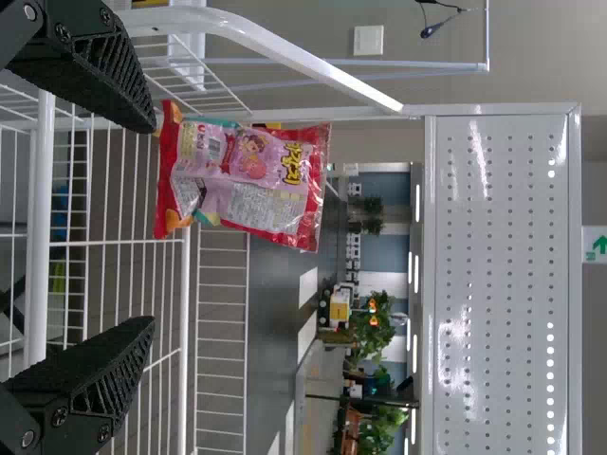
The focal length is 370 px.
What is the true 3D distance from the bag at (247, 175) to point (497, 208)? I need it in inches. 12.8 in
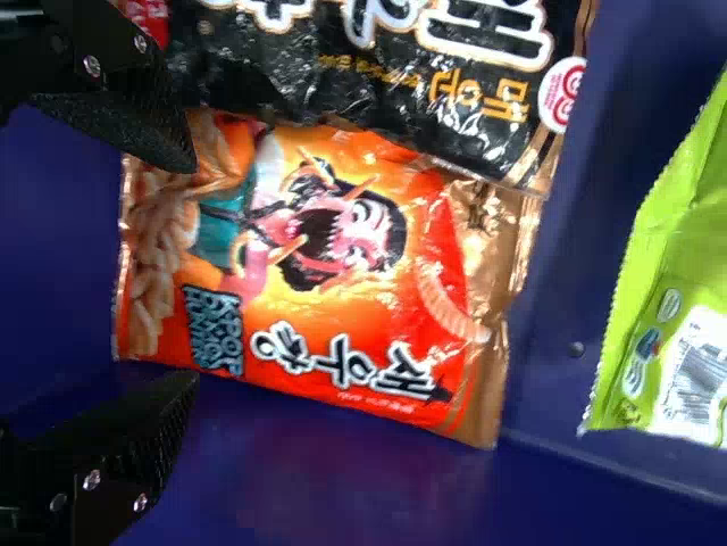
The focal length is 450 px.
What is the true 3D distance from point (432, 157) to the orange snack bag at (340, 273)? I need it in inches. 2.6 in
